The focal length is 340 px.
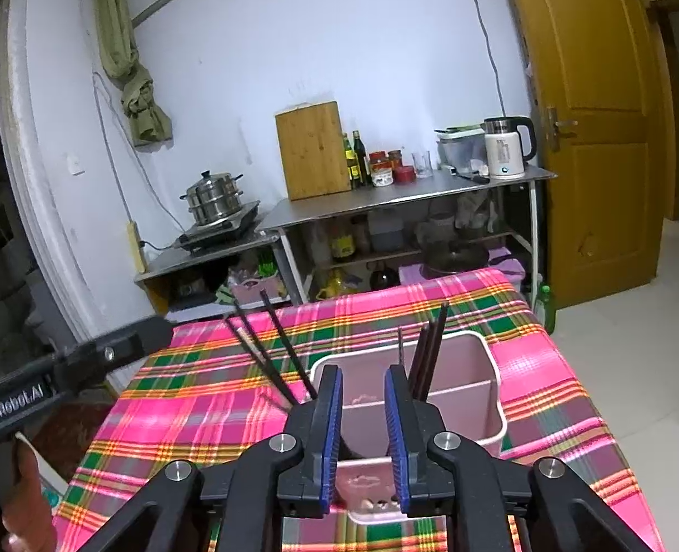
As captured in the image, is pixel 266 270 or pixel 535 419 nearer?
pixel 535 419

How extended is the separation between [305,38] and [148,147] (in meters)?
1.00

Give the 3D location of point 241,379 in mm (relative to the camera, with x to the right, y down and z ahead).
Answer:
(-160, 166, 520)

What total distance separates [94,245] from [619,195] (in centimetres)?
236.3

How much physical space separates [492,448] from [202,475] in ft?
0.70

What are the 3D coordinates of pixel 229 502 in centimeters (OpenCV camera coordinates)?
(-2.5, 4.8, 5.9)

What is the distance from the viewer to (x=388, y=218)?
1.59 meters

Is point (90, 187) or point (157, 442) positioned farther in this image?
point (90, 187)

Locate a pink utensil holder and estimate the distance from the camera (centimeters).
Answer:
[465, 391], 24.4 centimeters

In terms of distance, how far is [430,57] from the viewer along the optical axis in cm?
135.1

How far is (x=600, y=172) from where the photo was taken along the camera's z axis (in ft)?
3.79

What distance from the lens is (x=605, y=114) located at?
104.1 cm

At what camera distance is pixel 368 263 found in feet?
5.63

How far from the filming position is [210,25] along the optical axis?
131.8 cm

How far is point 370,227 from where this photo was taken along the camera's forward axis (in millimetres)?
1601

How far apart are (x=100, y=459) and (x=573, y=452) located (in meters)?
0.66

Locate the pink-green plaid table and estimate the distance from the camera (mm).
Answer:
(556, 418), 296 mm

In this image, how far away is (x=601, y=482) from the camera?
206 mm

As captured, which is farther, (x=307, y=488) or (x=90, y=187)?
(x=90, y=187)
